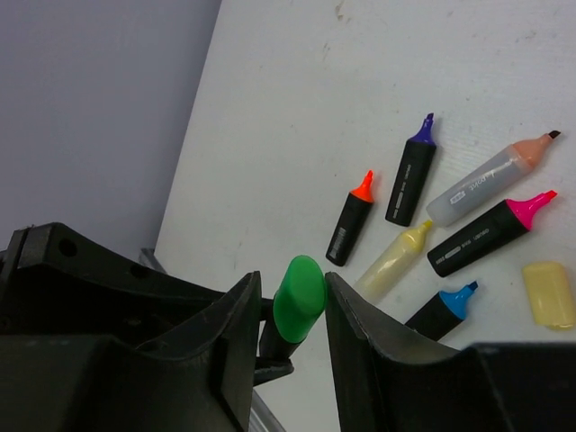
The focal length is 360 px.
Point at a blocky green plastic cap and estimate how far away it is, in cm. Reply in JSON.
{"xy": [301, 294], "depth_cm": 13.4}
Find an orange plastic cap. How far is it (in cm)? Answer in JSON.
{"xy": [363, 193], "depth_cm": 33.9}
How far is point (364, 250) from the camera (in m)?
0.35
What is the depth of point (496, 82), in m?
0.27
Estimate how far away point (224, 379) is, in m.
0.07
